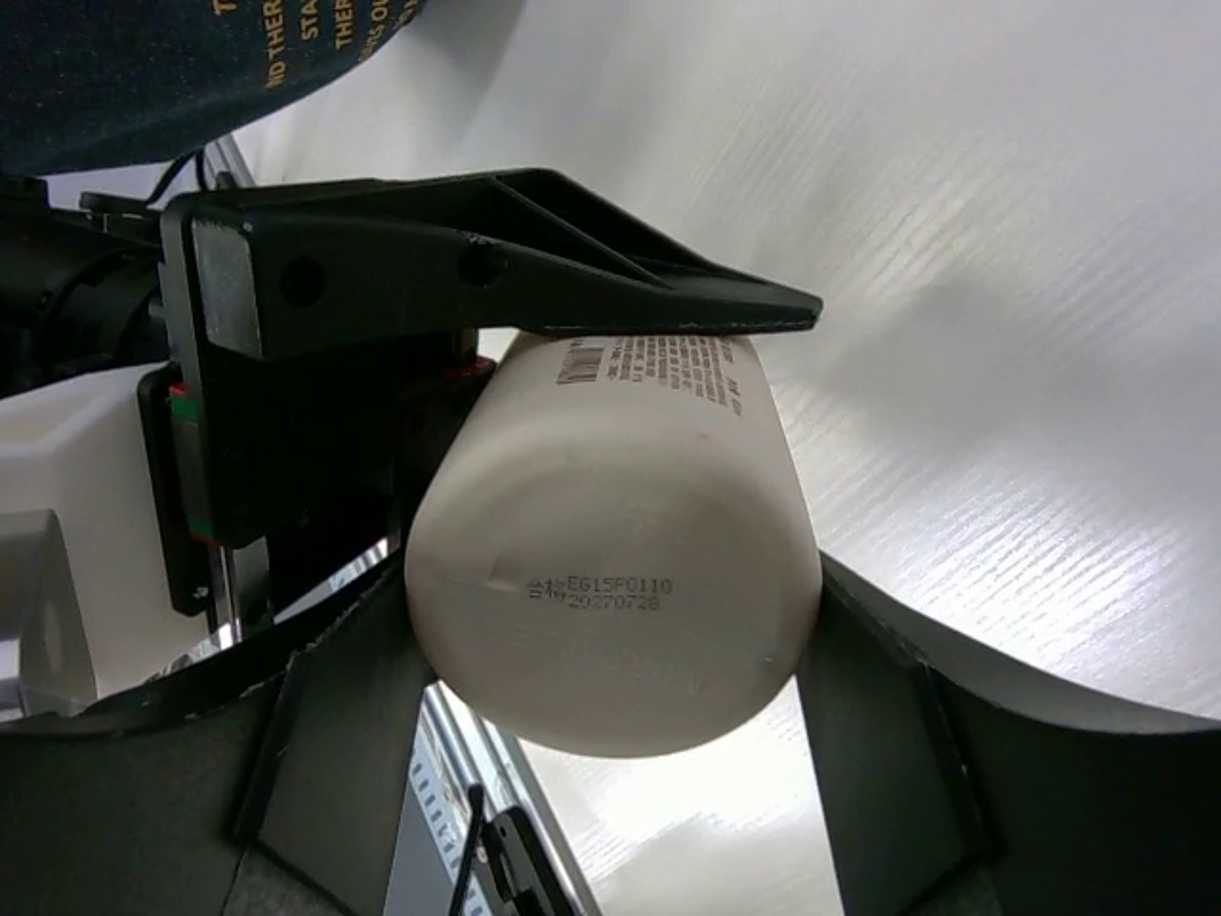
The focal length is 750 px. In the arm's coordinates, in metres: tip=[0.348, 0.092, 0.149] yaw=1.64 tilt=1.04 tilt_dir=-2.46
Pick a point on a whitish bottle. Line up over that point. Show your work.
Whitish bottle: at (611, 573)
Going straight down, the gripper lands at: (910, 495)
Gap right in the image ≈ 0.029 m (as if seen from straight overhead; perspective puts the point's pixel left of the landing spot)
Gap up in the image ≈ 0.007 m (as if seen from straight overhead; perspective puts the point's pixel below the landing spot)
Image right, in the arm's axes = (cos(yaw), sin(yaw)) = (cos(1.64), sin(1.64)) = (-0.069, 0.998)
Image up, in the arm's axes = (-sin(yaw), cos(yaw)) = (-0.998, -0.069)
Move = gap right · image right + gap up · image up = 0.029 · (-0.069, 0.998) + 0.007 · (-0.998, -0.069) = (-0.009, 0.028) m
Goal = tip + move = (0.348, 0.092) + (-0.009, 0.028) = (0.339, 0.120) m
Length of the move = √((-0.009)² + 0.028²) = 0.029 m
Lined up to begin with (within 0.02 m)? 0.029 ≥ 0.02, so no
